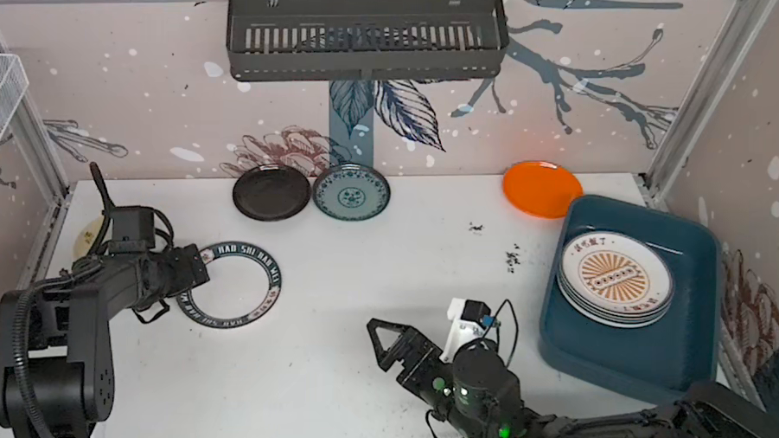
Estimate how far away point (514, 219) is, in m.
1.177
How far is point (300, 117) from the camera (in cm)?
116.7
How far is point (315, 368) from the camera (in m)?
0.975
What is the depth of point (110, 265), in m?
0.765
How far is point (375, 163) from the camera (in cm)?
123.9
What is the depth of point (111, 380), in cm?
60.8
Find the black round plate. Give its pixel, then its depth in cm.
(270, 195), 130.8 cm
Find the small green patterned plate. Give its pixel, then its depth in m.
(346, 190), 1.211 m
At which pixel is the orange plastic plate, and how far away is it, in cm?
(546, 190), 120.5 cm
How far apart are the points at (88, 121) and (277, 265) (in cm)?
45.1
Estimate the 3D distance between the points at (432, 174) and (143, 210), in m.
0.598
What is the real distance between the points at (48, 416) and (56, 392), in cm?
2.3
